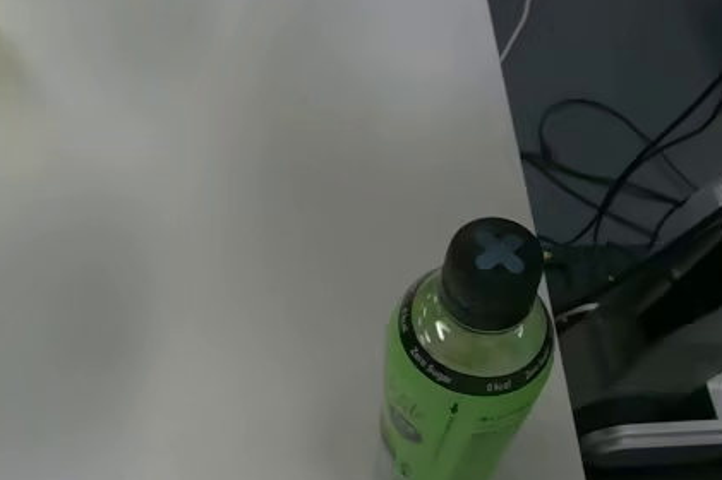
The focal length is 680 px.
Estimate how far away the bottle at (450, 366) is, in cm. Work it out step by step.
True size ≈ 6.0 cm
Edges: (384, 363), (548, 372)
Size in the image = √((548 - 384)² + (372 - 363)²) = 164 px
Depth = focal length · true size / size in the image = 680 · 6.0 / 164 = 24.9 cm
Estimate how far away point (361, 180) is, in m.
0.495
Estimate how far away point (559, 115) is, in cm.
155.4
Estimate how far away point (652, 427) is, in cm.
79.7
